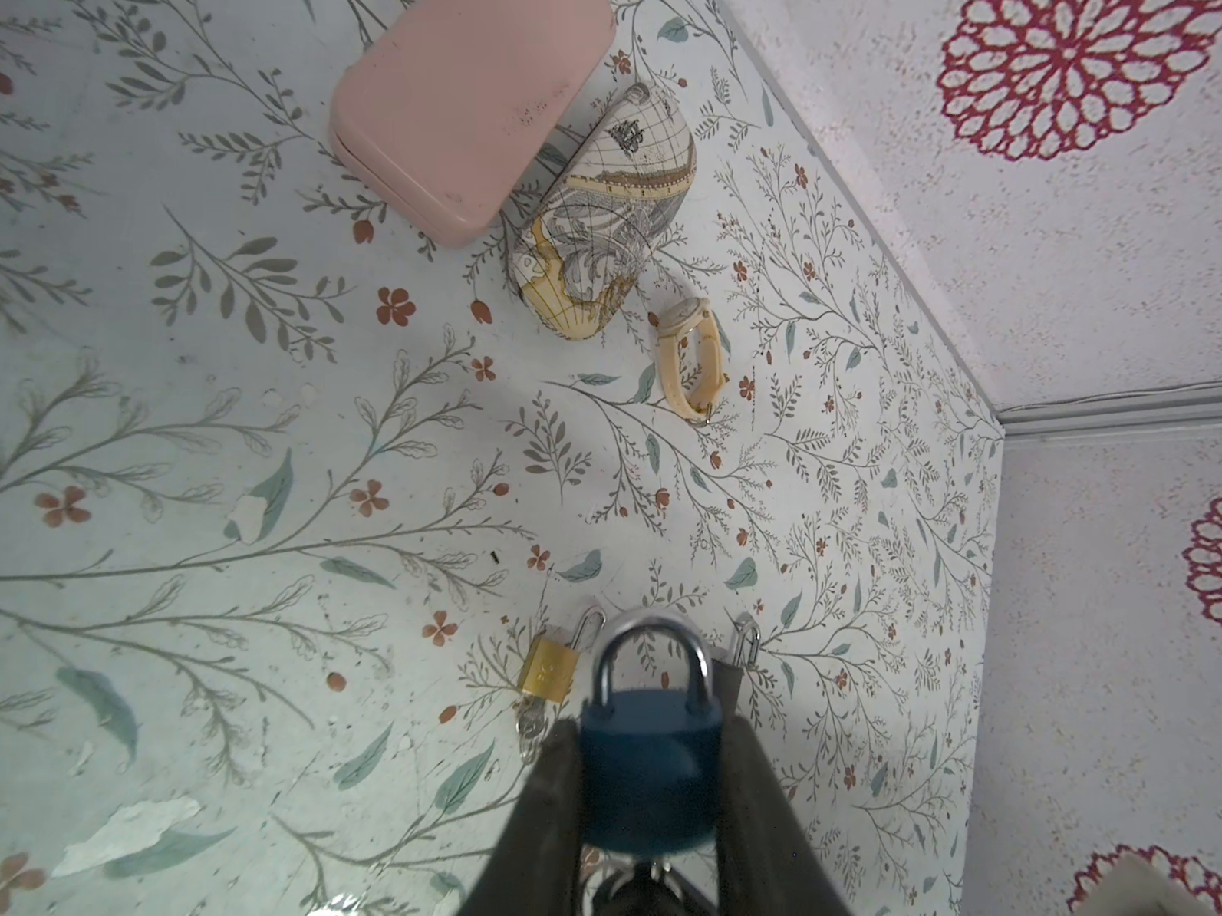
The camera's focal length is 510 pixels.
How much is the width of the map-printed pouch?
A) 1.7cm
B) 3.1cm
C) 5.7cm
C
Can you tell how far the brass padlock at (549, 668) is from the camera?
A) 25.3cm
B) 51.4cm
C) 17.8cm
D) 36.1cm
A
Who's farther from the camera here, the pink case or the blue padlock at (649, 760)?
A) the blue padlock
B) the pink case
B
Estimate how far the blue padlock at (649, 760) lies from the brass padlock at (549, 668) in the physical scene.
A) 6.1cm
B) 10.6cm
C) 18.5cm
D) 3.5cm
C
